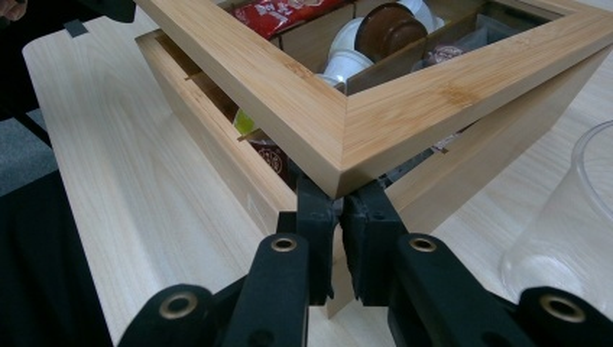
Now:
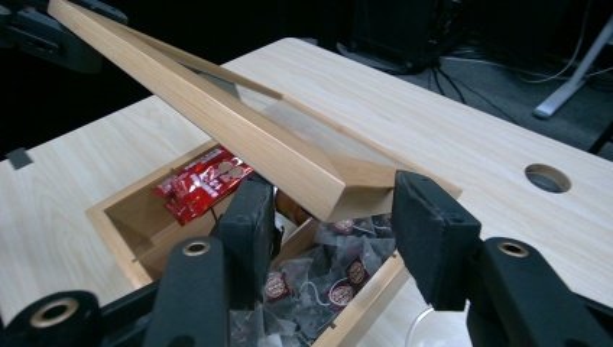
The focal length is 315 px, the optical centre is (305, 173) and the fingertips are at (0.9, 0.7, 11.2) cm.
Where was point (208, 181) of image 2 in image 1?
[276, 9]
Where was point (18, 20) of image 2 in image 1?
out of view
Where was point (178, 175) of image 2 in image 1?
[240, 8]
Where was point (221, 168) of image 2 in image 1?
[291, 1]
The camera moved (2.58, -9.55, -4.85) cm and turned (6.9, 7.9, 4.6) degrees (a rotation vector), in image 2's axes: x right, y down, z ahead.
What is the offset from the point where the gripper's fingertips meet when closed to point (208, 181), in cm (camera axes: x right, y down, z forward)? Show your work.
Match in image 1: (276, 9)
Lens distortion: small
Corrected for the turn = (276, 9) rotated by (-6.9, -7.9, -4.6) degrees = (223, 56)
Parallax in y = 56 - 181 = -125 px
Pixels from centre = 56 - 173 = -117 px
Depth = (focal length * move down - pixels from centre * move ahead) / parallax = (315 * (-9.55) - (-117) * (-4.85)) / (-125) = (-3008.25 - 567.45) / (-125) = -3575.7 / (-125) = 28.6 cm
Right of the camera = (x - centre x) * depth / focal length = (208 - 305) * 28.6 / 315 = -8.8 cm
Down from the camera = (y - centre y) * depth / focal length = (181 - 173) * 28.6 / 315 = 0.7 cm
From the fingertips = (right, down, depth) - fingertips = (-8.8, 0.7, 28.6) - (0.9, 0.7, 11.2) = (-9.7, 0.0, 17.4) cm
If I closed now, would that point be between the fingertips? no
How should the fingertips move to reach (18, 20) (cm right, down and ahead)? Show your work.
Match in image 1: out of view, so can't triangulate
Depth by eye: about 17.4 cm
Right of the camera: about -16.0 cm
Down from the camera: about -8.4 cm
From the fingertips = (right, down, depth) - fingertips = (-16.0, -8.4, 17.4) - (0.9, 0.7, 11.2) = (-16.9, -9.1, 6.2) cm
If I closed now, would that point be between the fingertips? no
